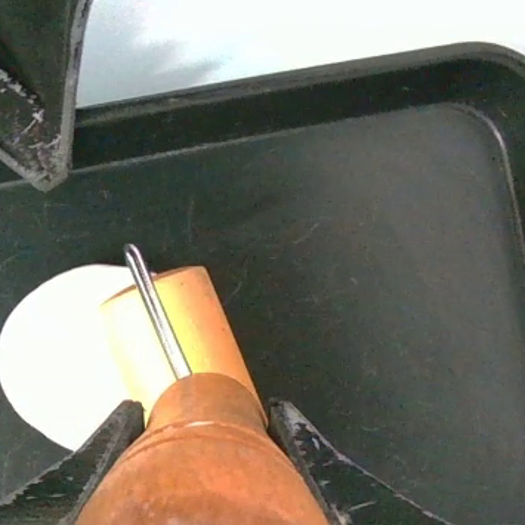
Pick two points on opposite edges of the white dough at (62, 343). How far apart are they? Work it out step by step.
Real size ≈ 6.3 cm
Opposite edges: (57, 442), (66, 270)
Size in pixels = sqrt((66 - 57)^2 + (442 - 270)^2) = 172 px
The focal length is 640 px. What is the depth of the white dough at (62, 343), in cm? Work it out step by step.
Depth = focal length * real size / size in pixels = 640 * 6.3 / 172 = 23.4 cm
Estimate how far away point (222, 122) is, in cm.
23.6
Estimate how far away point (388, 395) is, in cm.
25.2
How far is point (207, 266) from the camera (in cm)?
24.6
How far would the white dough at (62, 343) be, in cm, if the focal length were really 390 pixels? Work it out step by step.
Depth = focal length * real size / size in pixels = 390 * 6.3 / 172 = 14.3 cm
